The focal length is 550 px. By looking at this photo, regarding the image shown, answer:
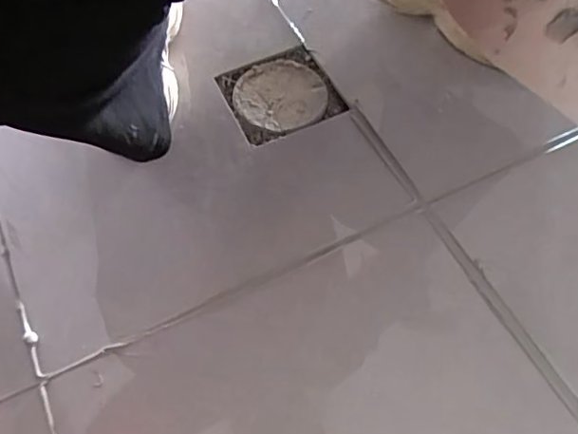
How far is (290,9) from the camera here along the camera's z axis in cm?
70.2

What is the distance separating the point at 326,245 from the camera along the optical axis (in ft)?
1.796

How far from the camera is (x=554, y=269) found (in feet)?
1.742

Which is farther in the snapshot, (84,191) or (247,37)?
(247,37)

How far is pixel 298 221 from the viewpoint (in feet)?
1.836

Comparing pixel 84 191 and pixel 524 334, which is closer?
pixel 524 334

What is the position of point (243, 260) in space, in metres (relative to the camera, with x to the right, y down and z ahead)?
(-0.044, 0.042, 0.535)

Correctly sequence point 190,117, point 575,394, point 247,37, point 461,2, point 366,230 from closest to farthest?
point 461,2 → point 575,394 → point 366,230 → point 190,117 → point 247,37

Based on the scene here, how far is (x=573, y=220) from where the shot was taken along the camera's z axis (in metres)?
0.560

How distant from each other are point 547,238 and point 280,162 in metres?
0.282

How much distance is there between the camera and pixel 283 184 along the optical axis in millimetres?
581

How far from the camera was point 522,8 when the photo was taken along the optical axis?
32.6 centimetres

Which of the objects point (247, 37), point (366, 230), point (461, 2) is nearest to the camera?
point (461, 2)

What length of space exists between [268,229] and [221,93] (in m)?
0.189

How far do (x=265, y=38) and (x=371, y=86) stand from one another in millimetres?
148

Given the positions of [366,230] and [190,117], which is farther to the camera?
[190,117]

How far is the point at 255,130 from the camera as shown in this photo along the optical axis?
2.015 ft

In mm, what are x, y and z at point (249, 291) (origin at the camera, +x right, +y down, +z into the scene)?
(-38, 70, 521)

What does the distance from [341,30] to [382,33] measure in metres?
0.051

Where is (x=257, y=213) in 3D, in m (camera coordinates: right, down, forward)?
(-0.032, -0.004, 0.562)

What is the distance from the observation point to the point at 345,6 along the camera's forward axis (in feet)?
2.347

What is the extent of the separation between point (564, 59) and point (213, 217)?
343 millimetres

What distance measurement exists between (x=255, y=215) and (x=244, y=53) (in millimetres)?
232
